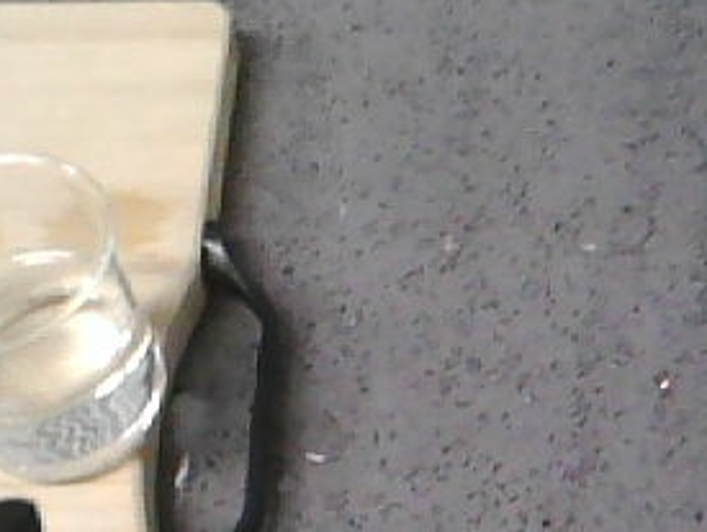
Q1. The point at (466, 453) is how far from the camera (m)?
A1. about 0.304 meters

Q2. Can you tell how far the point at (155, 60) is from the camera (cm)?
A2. about 36.7 centimeters

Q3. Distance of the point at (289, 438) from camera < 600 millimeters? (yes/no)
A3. yes

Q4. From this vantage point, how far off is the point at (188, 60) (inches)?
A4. about 14.4 inches

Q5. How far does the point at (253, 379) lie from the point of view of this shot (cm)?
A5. about 32.3 centimeters

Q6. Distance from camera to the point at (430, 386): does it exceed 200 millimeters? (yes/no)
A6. yes

